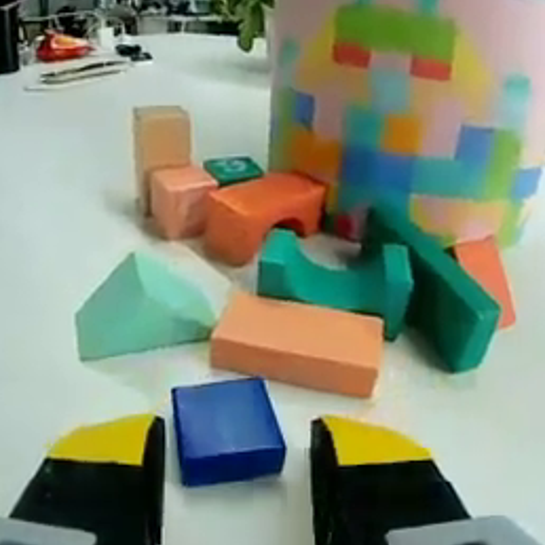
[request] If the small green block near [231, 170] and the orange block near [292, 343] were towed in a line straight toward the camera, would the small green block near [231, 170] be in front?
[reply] no
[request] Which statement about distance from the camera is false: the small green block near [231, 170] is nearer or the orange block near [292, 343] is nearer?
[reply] the small green block is nearer
